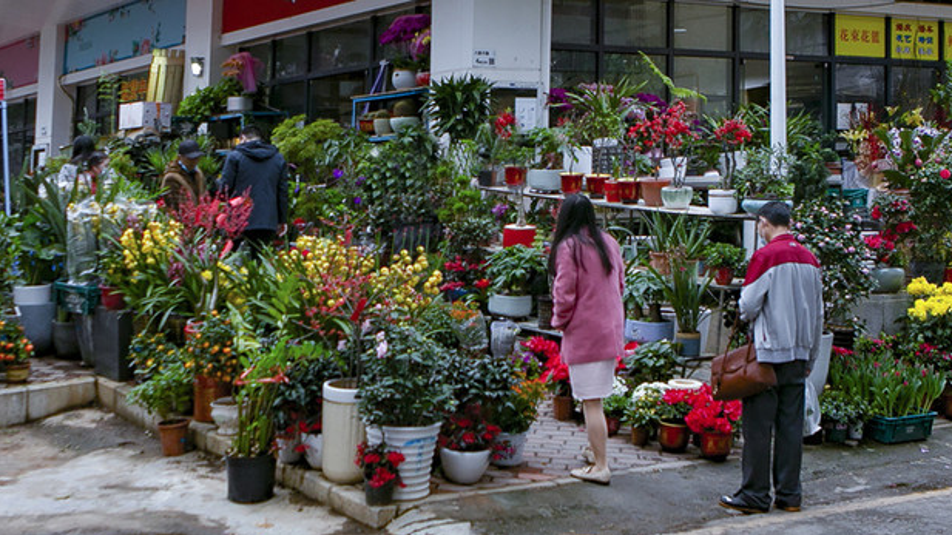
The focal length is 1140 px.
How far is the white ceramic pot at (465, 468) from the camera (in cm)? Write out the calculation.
Edge pixels: (440, 465), (489, 465)
Physical size ≈ 28.7 cm
Size in pixels = 489 - 440 = 49 px
Depth = focal length * physical size / size in pixels = 1140 * 28.7 / 49 = 667.7 cm
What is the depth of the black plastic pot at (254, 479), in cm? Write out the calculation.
Edge pixels: (250, 455), (250, 504)
Physical size ≈ 28.0 cm
Size in pixels = 504 - 455 = 49 px
Depth = focal length * physical size / size in pixels = 1140 * 28.0 / 49 = 651.4 cm
